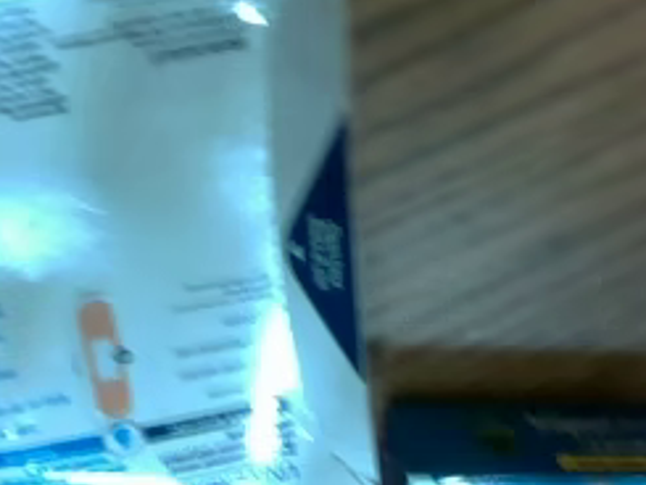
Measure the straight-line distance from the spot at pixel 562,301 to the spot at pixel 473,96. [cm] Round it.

About 5 cm.

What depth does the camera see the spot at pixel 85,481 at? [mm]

It's roughly 157 mm from the lens.

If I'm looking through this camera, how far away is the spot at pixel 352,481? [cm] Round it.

Maybe 17 cm.

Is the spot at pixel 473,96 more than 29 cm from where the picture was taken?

no

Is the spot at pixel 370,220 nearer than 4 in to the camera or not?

no

